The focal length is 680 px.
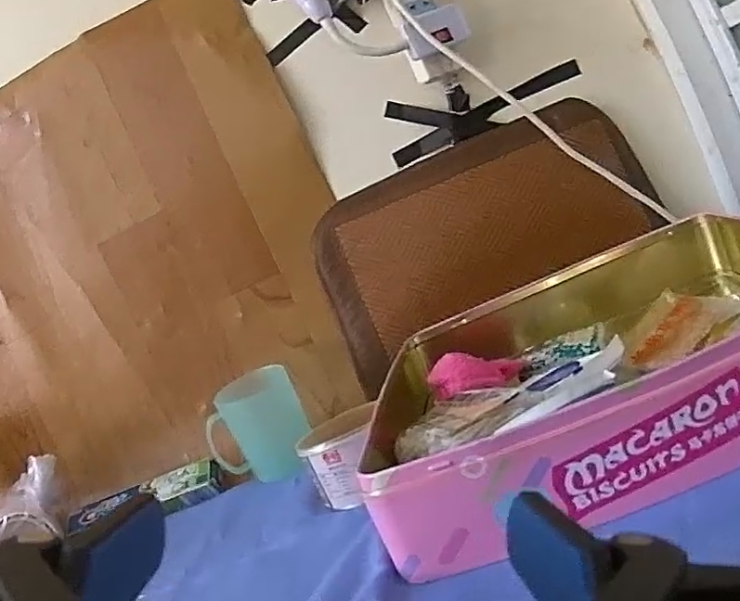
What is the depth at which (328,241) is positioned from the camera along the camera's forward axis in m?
0.76

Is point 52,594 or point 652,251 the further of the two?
point 652,251

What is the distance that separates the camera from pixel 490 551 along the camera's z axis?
0.35 metres

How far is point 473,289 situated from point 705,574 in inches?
26.28

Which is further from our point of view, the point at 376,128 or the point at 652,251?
the point at 376,128

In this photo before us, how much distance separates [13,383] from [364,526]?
572 millimetres

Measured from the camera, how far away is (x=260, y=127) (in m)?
0.76

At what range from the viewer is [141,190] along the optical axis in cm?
77.1

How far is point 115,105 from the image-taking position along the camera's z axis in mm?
760

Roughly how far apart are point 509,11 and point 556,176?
21.0cm

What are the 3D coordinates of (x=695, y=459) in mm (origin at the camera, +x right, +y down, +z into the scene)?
(170, 80, 323)

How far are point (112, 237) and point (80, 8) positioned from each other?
0.30 meters

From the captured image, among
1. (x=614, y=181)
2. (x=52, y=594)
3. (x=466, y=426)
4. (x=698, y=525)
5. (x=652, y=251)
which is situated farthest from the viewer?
(x=614, y=181)

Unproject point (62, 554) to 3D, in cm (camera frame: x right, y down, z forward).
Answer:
(-4.5, 3.7, 8.8)

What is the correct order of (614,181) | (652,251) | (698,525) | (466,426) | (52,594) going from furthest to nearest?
(614,181) → (652,251) → (466,426) → (698,525) → (52,594)

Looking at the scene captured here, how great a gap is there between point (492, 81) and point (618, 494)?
55.9cm

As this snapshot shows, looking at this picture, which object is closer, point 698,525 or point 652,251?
point 698,525

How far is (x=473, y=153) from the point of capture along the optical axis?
0.75 m

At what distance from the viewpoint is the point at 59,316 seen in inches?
31.31

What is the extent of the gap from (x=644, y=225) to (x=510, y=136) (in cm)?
18.3

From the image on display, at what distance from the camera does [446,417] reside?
1.487ft

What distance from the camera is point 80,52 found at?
75.4 centimetres

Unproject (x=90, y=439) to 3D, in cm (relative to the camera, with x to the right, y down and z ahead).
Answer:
(-35.5, 17.5, 81.5)
